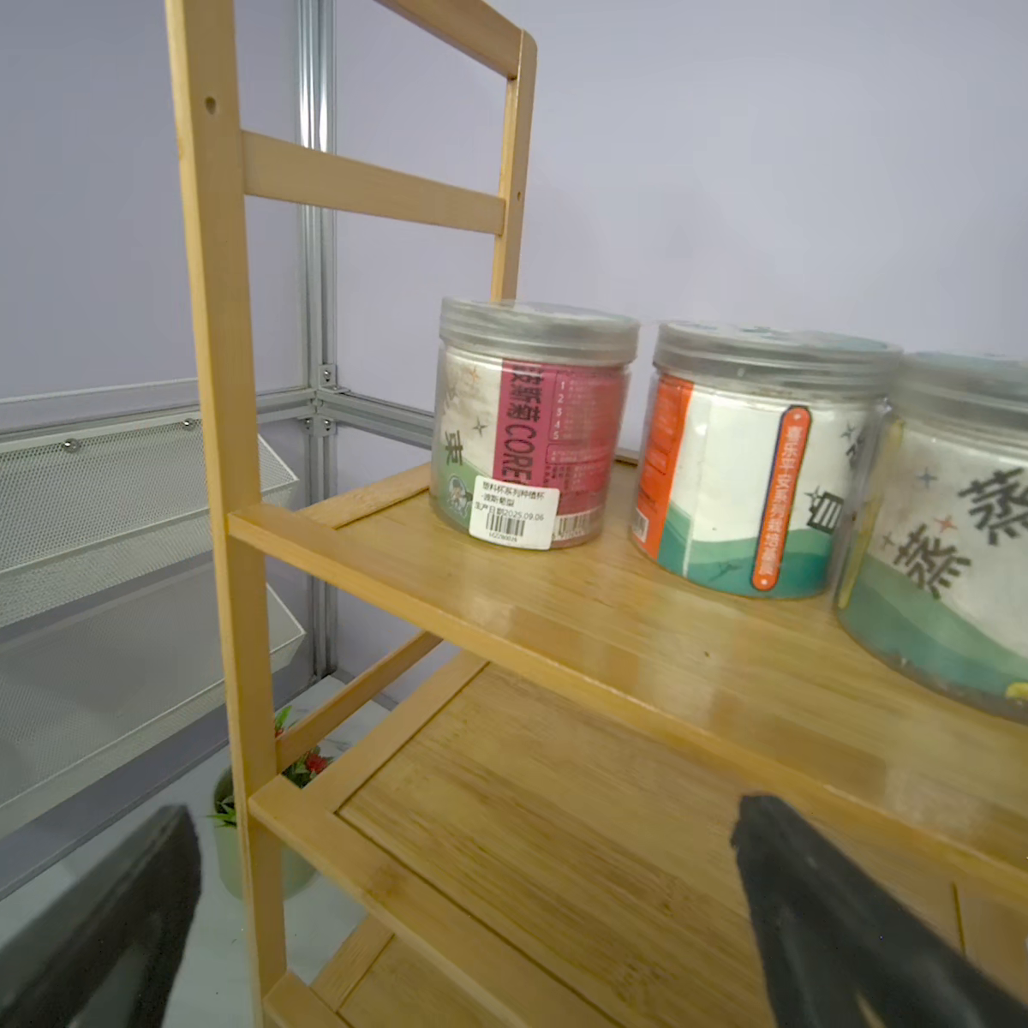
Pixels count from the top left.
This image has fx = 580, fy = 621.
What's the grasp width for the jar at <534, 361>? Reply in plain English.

To fit around the jar at <534, 361>, the fingers should spread 7.5 cm.

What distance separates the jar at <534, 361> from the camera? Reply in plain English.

The jar at <534, 361> has a depth from the camera of 21.1 cm.

